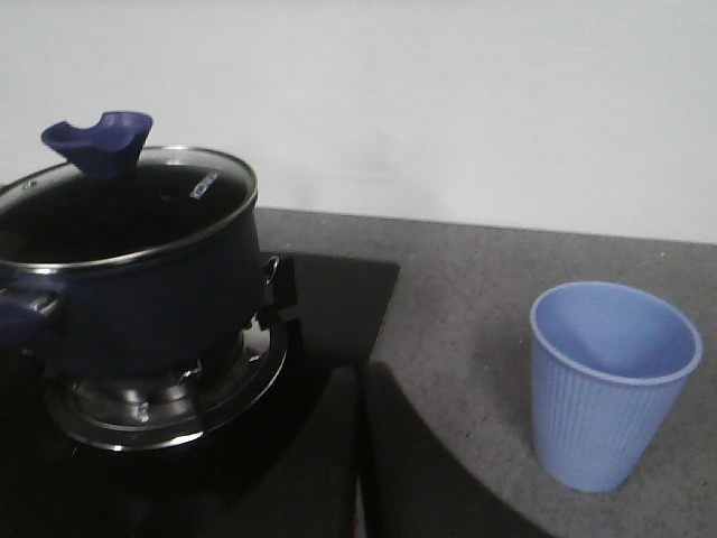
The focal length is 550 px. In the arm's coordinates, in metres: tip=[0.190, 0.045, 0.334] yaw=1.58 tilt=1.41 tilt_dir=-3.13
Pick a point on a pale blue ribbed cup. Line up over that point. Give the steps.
Pale blue ribbed cup: pixel (616, 352)
Going straight down, the gripper lands: below the picture
Error right in the picture ~ 0.146 m
Error up in the picture ~ 0.170 m
Picture right, in the arm's axes = (cos(yaw), sin(yaw)) = (cos(1.58), sin(1.58)) = (-0.009, 1.000)
Picture up, in the arm's axes = (-sin(yaw), cos(yaw)) = (-1.000, -0.009)
Move = error right * picture right + error up * picture up = 0.146 * (-0.009, 1.000) + 0.170 * (-1.000, -0.009) = (-0.171, 0.144) m
Target = tip + move = (0.190, 0.045) + (-0.171, 0.144) = (0.019, 0.189) m
Length of the move = sqrt((-0.171)**2 + 0.144**2) = 0.224 m
Already lined up (within 0.02 m)? 0.224 >= 0.02, so no
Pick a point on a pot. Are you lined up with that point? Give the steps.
Pot: pixel (132, 271)
Going straight down, the gripper lands: below the picture
Error right in the picture ~ -0.123 m
Error up in the picture ~ 0.166 m
Picture right, in the arm's axes = (cos(yaw), sin(yaw)) = (cos(1.58), sin(1.58)) = (-0.009, 1.000)
Picture up, in the arm's axes = (-sin(yaw), cos(yaw)) = (-1.000, -0.009)
Move = error right * picture right + error up * picture up = -0.123 * (-0.009, 1.000) + 0.166 * (-1.000, -0.009) = (-0.165, -0.124) m
Target = tip + move = (0.190, 0.045) + (-0.165, -0.124) = (0.025, -0.079) m
Length of the move = sqrt((-0.165)**2 + (-0.124)**2) = 0.206 m
Lined up (within 0.02 m)? 0.206 >= 0.02, so no
